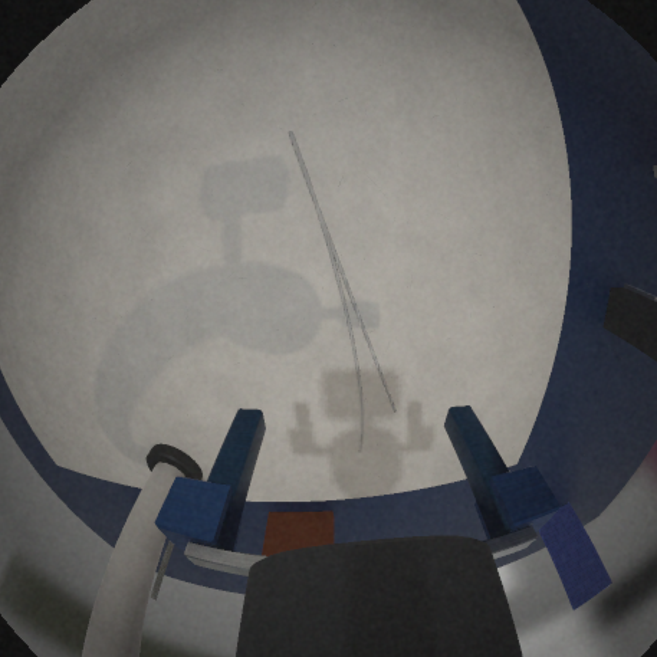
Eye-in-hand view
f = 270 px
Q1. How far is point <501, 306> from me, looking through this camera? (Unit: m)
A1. 0.225 m

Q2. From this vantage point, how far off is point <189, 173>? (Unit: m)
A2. 0.186 m

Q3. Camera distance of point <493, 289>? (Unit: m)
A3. 0.219 m

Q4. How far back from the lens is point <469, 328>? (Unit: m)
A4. 0.234 m

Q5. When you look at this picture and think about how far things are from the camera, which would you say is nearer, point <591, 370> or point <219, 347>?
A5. point <219, 347>

